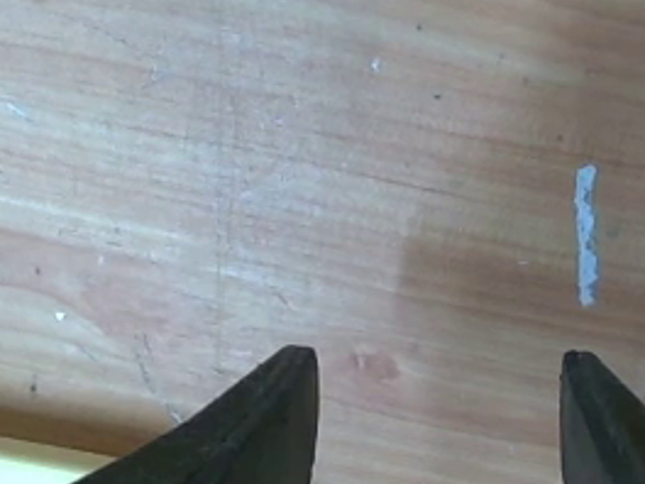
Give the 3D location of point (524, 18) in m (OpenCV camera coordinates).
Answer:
(0.034, -0.038, 0.158)

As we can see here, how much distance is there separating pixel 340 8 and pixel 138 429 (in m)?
0.095

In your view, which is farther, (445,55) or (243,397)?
(445,55)

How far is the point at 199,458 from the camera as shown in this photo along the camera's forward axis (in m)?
0.101

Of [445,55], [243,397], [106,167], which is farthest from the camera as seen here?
[106,167]

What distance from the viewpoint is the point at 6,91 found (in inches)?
7.37

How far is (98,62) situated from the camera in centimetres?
18.1

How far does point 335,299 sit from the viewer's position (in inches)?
7.15

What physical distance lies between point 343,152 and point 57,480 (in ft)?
0.304

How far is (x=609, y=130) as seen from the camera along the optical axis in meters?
0.159

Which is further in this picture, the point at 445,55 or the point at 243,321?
the point at 243,321

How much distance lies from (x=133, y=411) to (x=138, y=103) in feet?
0.206

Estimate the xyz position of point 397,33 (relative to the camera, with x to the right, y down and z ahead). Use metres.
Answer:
(0.013, -0.036, 0.165)

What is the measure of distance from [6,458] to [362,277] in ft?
0.284

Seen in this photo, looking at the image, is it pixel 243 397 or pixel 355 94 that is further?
pixel 355 94

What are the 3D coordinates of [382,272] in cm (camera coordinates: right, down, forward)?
(1.1, 0.6, 17.8)

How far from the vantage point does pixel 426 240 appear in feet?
0.570

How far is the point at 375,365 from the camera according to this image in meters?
0.183

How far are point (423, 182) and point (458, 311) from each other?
25 millimetres

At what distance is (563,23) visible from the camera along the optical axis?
15.7cm

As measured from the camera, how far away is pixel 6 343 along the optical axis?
203 millimetres

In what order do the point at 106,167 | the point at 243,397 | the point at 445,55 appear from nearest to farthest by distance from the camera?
the point at 243,397, the point at 445,55, the point at 106,167

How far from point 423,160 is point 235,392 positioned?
0.063m
